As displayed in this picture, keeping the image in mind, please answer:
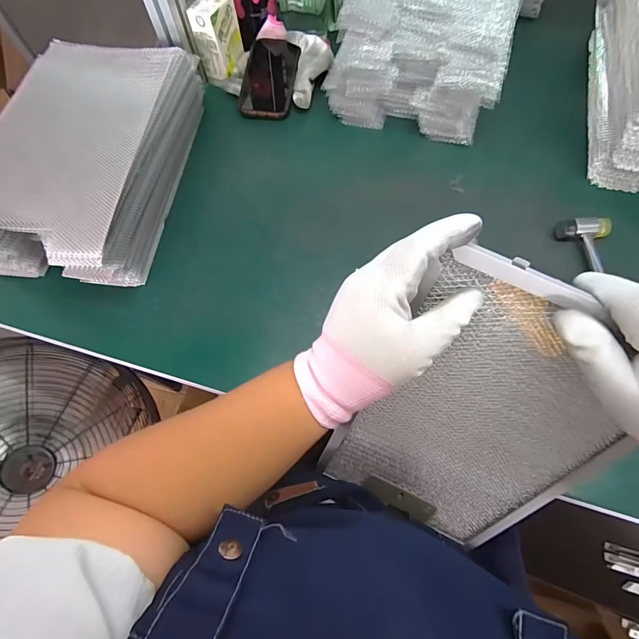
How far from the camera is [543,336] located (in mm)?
253

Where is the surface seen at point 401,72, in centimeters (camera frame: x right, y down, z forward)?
(11.5, -34.5, 52.7)

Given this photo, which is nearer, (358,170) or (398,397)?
(398,397)

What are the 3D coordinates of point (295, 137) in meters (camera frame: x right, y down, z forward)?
(-0.037, -0.288, 0.597)

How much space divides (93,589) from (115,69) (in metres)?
0.627

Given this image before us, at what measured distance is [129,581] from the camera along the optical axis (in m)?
0.183

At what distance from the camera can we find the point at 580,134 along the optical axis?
557 millimetres

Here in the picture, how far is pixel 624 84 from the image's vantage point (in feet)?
1.590

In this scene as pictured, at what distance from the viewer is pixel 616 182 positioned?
0.511m

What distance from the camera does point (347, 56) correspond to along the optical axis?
0.506 metres

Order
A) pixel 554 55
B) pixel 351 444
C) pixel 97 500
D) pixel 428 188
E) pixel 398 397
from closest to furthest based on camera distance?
pixel 97 500, pixel 398 397, pixel 351 444, pixel 428 188, pixel 554 55

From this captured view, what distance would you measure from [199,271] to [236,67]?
37.4 centimetres

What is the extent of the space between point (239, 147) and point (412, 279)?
46.7cm

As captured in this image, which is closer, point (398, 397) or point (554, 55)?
point (398, 397)

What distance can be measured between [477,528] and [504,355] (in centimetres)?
25.0

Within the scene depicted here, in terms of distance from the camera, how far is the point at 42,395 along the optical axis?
74.6 centimetres

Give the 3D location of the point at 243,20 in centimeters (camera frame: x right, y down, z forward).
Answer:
(-12.5, -49.2, 62.5)

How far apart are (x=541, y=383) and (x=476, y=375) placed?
0.149ft

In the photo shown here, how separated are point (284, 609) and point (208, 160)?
558 millimetres

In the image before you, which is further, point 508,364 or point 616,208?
point 616,208

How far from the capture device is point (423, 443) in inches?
14.51

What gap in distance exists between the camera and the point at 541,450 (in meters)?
0.318

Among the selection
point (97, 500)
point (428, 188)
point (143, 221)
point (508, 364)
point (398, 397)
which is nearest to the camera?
point (97, 500)
